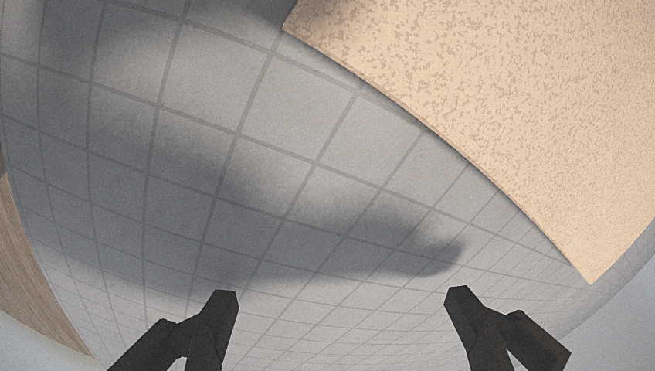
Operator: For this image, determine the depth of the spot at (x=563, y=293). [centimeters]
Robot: about 19.7cm
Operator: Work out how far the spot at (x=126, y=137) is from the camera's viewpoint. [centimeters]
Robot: about 6.3cm
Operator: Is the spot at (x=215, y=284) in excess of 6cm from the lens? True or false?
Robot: true
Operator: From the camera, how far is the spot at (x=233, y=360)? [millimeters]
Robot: about 166mm
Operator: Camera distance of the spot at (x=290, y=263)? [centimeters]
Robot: about 10.0cm
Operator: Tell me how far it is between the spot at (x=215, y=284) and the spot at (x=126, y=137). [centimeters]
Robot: about 7.0cm
